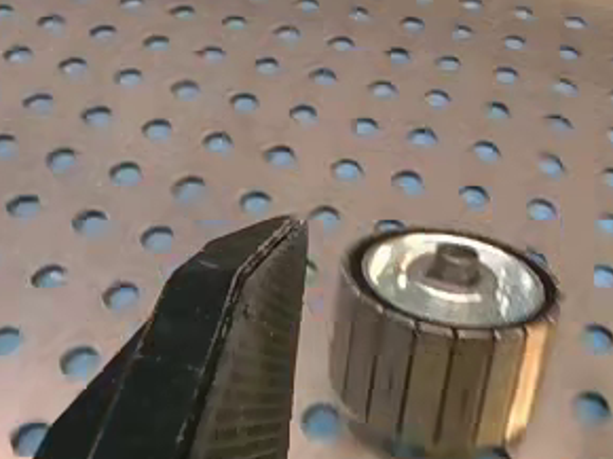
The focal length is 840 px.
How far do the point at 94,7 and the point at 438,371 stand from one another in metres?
0.16

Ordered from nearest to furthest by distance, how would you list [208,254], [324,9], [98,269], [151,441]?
1. [151,441]
2. [208,254]
3. [98,269]
4. [324,9]

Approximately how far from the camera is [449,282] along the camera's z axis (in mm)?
147

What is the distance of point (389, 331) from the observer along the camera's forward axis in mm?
139

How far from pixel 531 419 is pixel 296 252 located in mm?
84

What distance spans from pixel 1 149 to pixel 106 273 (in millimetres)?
50

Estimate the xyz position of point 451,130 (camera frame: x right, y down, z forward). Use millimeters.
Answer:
(37, -25, 209)

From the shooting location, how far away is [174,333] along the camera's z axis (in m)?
0.07

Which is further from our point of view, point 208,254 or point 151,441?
point 208,254

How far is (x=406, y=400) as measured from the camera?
0.14 meters

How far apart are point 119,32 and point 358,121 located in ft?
0.24

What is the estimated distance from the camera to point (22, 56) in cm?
23.1

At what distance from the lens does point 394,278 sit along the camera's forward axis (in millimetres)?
147

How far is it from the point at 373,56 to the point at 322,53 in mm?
14

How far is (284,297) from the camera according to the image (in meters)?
0.09

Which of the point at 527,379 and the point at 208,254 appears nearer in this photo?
the point at 208,254

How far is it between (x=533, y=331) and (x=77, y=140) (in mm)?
123

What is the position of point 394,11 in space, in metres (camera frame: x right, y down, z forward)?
(0.025, -0.064, 0.240)

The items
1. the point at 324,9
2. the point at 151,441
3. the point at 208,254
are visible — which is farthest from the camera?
the point at 324,9

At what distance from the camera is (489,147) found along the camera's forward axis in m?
0.21

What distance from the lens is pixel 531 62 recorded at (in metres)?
0.23

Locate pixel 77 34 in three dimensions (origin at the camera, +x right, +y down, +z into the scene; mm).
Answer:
(-63, -54, 234)

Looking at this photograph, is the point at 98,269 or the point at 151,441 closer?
the point at 151,441
